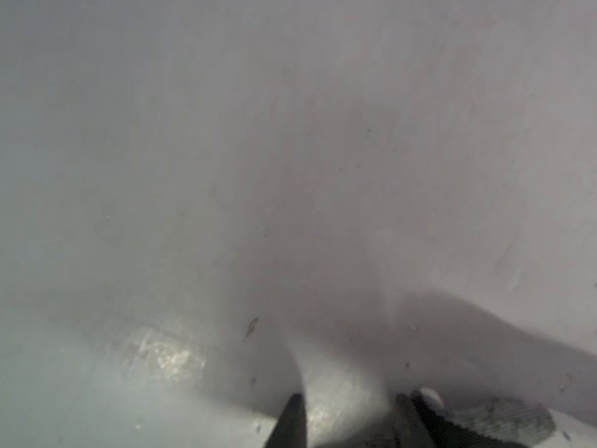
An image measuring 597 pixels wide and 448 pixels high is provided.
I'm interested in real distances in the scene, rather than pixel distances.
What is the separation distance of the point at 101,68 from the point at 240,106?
28mm

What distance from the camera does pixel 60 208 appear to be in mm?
86

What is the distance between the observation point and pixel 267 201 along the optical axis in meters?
0.09

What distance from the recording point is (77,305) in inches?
3.60

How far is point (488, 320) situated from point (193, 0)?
10.3 centimetres

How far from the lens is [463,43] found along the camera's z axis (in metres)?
0.07

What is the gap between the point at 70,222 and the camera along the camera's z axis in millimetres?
87

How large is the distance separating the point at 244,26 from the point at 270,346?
0.234 ft

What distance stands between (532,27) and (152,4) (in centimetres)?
8.4

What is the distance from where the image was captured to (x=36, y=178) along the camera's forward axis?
3.34 inches

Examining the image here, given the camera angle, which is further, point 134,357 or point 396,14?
point 134,357

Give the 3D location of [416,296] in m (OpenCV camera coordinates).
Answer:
(0.032, 0.018, 0.090)

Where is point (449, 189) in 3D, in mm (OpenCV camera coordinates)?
(39, -8, 83)

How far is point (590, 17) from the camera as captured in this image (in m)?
0.07

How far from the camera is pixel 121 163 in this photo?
0.08 meters

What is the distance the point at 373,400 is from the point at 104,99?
9.6cm

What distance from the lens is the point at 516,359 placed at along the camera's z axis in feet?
0.31

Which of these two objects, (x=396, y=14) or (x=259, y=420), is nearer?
(x=396, y=14)

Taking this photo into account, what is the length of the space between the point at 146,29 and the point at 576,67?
0.10m

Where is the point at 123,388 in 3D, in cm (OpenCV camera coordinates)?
(-4.3, 3.9, 9.6)
